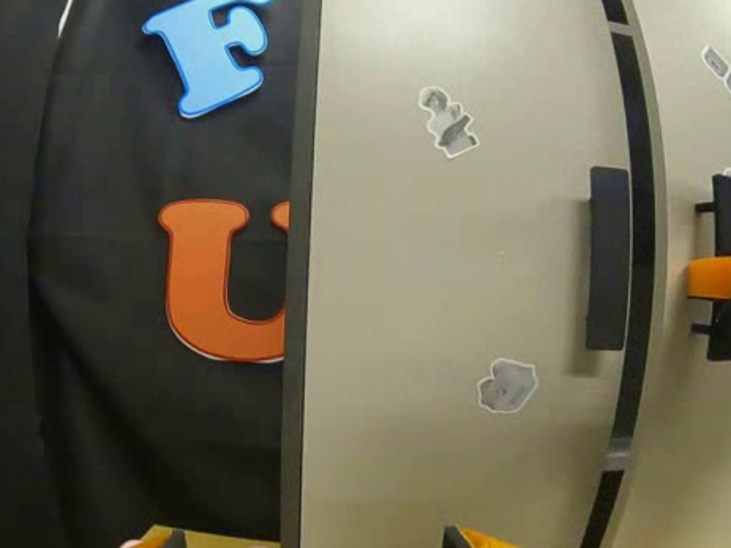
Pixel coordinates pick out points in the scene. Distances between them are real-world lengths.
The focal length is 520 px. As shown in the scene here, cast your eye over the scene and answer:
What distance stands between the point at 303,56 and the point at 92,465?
2.891 feet

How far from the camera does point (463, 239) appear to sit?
1.216ft

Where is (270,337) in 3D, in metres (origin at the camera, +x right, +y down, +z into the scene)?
(-0.157, 0.118, 0.822)

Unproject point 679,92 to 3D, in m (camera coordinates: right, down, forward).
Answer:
(0.291, -0.198, 0.374)

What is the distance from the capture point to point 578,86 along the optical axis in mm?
375

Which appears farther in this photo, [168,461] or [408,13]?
[168,461]

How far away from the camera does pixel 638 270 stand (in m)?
0.362

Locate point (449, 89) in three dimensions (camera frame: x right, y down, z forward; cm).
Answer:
(6.8, -16.7, 37.5)

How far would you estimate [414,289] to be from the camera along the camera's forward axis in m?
0.370

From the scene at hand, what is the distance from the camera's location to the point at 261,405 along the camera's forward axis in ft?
2.673

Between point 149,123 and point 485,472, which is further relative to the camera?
point 149,123

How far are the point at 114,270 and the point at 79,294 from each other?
8.6 centimetres

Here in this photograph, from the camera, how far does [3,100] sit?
2.223 ft

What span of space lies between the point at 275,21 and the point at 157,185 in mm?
433

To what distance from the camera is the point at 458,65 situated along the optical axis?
37.5cm

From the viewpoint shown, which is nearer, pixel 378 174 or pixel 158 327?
pixel 378 174

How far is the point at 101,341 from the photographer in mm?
806

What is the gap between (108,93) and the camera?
2.732ft

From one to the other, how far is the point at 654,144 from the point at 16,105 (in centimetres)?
96.1

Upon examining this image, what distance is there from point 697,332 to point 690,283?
1.91 inches

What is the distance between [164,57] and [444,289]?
822 mm
